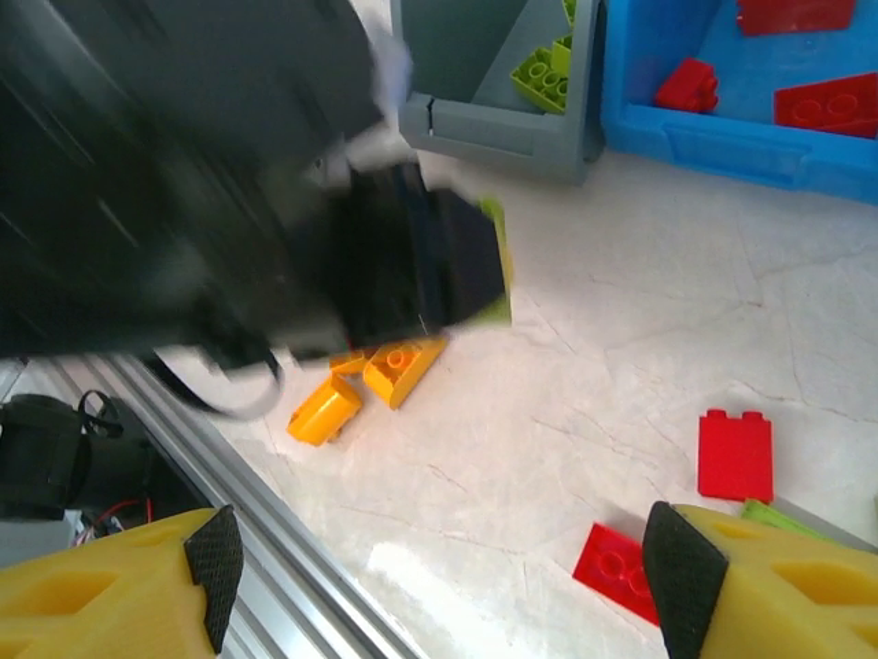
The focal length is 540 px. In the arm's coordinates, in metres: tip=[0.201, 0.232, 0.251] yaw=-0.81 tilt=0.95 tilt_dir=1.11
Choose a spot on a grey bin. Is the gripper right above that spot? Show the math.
Grey bin: pixel (464, 113)
Spot straight below the gripper: (622, 553)
Gap right in the image ≈ -0.060 m
Gap up in the image ≈ 0.282 m
Image right, in the arm's axes = (cos(yaw), sin(yaw)) = (cos(-0.81), sin(-0.81)) = (0.689, -0.724)
Image up, in the arm's axes = (-sin(yaw), cos(yaw)) = (0.724, 0.689)
Move = gap right × image right + gap up × image up = -0.060 × (0.689, -0.724) + 0.282 × (0.724, 0.689) = (0.163, 0.238) m
Target = tip + move = (0.201, 0.232) + (0.163, 0.238) = (0.364, 0.470) m
Distance to move = √(0.163² + 0.238²) = 0.288 m
Lined up (within 0.02 m)? 0.288 ≥ 0.02, so no
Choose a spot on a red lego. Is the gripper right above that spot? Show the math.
Red lego: pixel (736, 466)
Spot straight below the gripper: (622, 553)
Gap right in the image ≈ 0.059 m
Gap up in the image ≈ 0.038 m
Image right, in the arm's axes = (cos(yaw), sin(yaw)) = (cos(-0.81), sin(-0.81)) = (0.689, -0.724)
Image up, in the arm's axes = (-sin(yaw), cos(yaw)) = (0.724, 0.689)
Move = gap right × image right + gap up × image up = 0.059 × (0.689, -0.724) + 0.038 × (0.724, 0.689) = (0.068, -0.017) m
Target = tip + move = (0.201, 0.232) + (0.068, -0.017) = (0.269, 0.215) m
Distance to move = √(0.068² + (-0.017)²) = 0.070 m
Lined up (within 0.02 m)? 0.070 ≥ 0.02, so no
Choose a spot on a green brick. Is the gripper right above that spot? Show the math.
Green brick: pixel (538, 83)
Spot straight below the gripper: (622, 553)
Gap right in the image ≈ -0.014 m
Gap up in the image ≈ 0.325 m
Image right, in the arm's axes = (cos(yaw), sin(yaw)) = (cos(-0.81), sin(-0.81)) = (0.689, -0.724)
Image up, in the arm's axes = (-sin(yaw), cos(yaw)) = (0.724, 0.689)
Move = gap right × image right + gap up × image up = -0.014 × (0.689, -0.724) + 0.325 × (0.724, 0.689) = (0.226, 0.234) m
Target = tip + move = (0.201, 0.232) + (0.226, 0.234) = (0.427, 0.466) m
Distance to move = √(0.226² + 0.234²) = 0.325 m
Lined up (within 0.02 m)? 0.325 ≥ 0.02, so no
